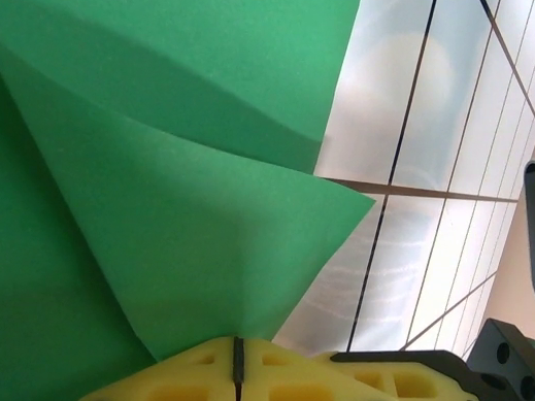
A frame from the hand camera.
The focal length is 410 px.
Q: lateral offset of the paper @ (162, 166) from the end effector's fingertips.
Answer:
Left 1.4 cm.
